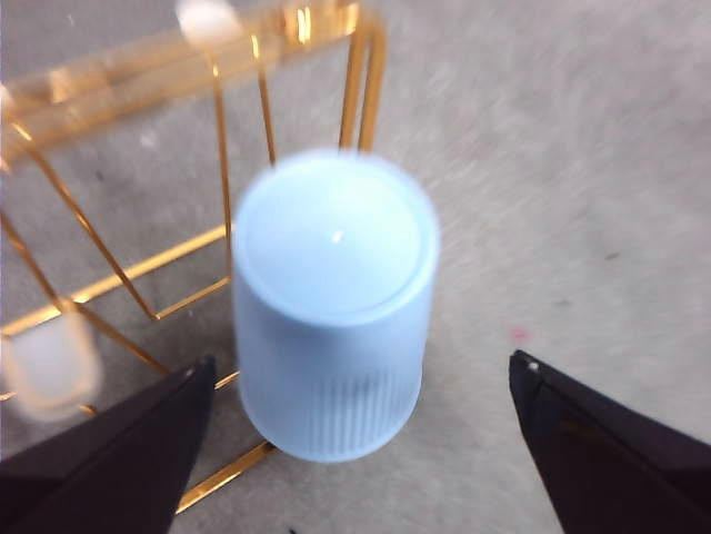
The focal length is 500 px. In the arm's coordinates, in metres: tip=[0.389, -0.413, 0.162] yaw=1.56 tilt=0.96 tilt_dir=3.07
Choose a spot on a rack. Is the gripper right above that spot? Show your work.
Rack: pixel (223, 67)
Spot straight below the gripper: (358, 395)
Offset right in the picture: about -0.045 m
Offset up in the picture: about 0.087 m
Picture right, in the arm's axes = (cos(yaw), sin(yaw)) = (cos(1.56), sin(1.56)) = (0.011, 1.000)
Picture up, in the arm's axes = (-sin(yaw), cos(yaw)) = (-1.000, 0.011)
Move = offset right * picture right + offset up * picture up = -0.045 * (0.011, 1.000) + 0.087 * (-1.000, 0.011) = (-0.087, -0.044) m
Goal = tip + move = (0.389, -0.413) + (-0.087, -0.044) = (0.302, -0.457) m
Length of the move = sqrt((-0.087)^2 + (-0.044)^2) = 0.097 m
Lined up (within 0.02 m)? 0.097 >= 0.02, so no
